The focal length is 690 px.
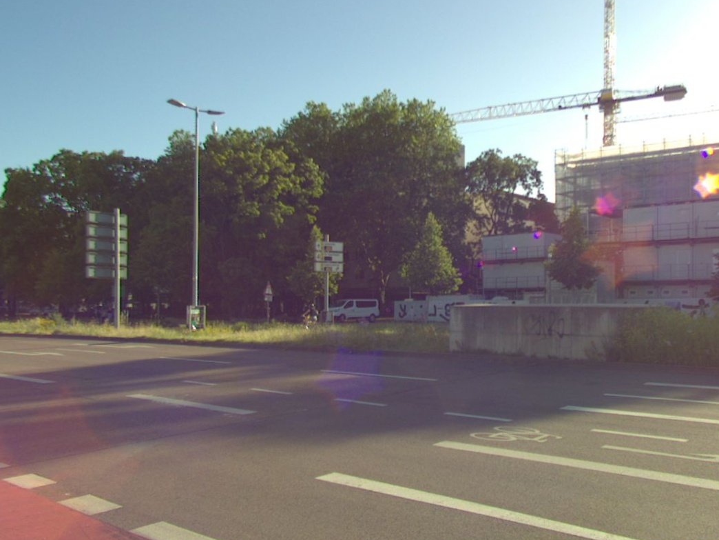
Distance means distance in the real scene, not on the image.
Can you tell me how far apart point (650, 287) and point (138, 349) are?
3941cm

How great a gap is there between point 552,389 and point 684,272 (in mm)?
42153

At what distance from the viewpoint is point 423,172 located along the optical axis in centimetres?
7909

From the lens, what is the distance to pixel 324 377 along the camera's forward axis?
39.9 feet

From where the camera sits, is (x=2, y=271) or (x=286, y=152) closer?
(x=286, y=152)

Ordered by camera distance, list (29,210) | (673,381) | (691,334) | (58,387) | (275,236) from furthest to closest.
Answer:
1. (29,210)
2. (275,236)
3. (691,334)
4. (58,387)
5. (673,381)

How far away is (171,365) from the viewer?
15375mm

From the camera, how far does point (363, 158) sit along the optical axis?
77451 millimetres

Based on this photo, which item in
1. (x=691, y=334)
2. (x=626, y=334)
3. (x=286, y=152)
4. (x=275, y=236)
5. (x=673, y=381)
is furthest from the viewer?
(x=275, y=236)

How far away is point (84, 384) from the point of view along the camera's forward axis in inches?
477

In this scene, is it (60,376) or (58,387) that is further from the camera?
(60,376)

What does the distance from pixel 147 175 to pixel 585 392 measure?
7233cm

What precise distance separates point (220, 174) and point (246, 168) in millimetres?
2390

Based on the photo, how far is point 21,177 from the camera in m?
81.9

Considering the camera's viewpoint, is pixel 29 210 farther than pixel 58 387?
Yes

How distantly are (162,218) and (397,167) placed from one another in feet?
83.7

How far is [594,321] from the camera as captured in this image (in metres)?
13.3

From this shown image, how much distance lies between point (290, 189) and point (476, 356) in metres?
54.3

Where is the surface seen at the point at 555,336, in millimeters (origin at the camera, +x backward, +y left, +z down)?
(-13897, -4056, 1330)

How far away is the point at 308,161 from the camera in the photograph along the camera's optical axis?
66.2 m

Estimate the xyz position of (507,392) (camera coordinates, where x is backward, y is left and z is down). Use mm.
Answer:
(-9861, -2164, 1732)

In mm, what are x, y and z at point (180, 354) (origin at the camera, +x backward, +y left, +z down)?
(-18144, 4601, 2139)

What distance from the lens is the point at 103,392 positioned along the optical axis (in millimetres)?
11041
